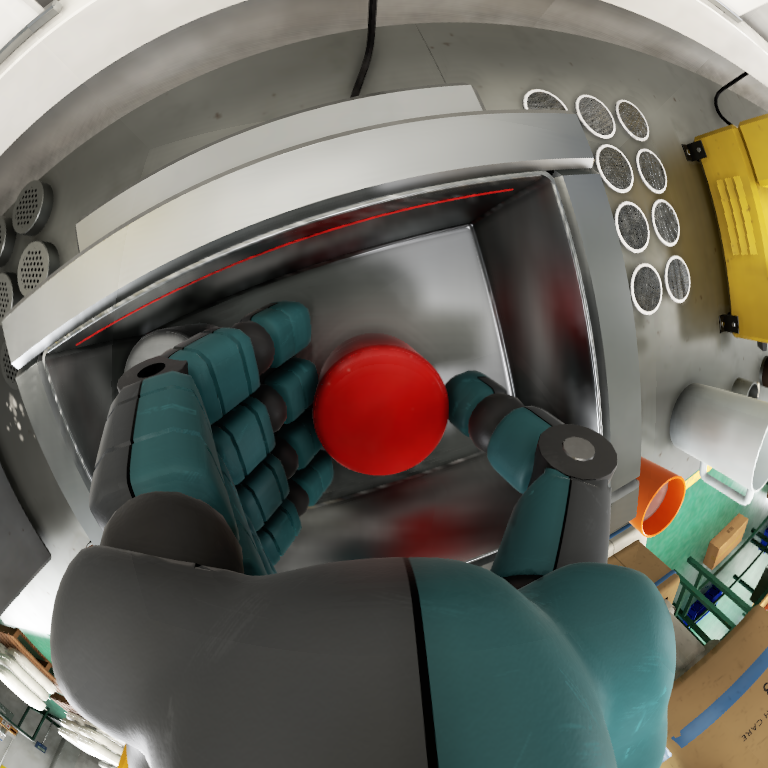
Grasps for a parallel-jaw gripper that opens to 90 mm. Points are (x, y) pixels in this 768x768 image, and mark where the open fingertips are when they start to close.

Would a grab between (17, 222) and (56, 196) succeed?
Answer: Yes

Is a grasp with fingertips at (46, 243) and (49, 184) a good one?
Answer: No

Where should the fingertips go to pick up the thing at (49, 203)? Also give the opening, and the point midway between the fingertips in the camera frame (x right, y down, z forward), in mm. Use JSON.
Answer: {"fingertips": [[26, 242], [47, 176]], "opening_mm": 90, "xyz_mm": [-445, -223, 239]}

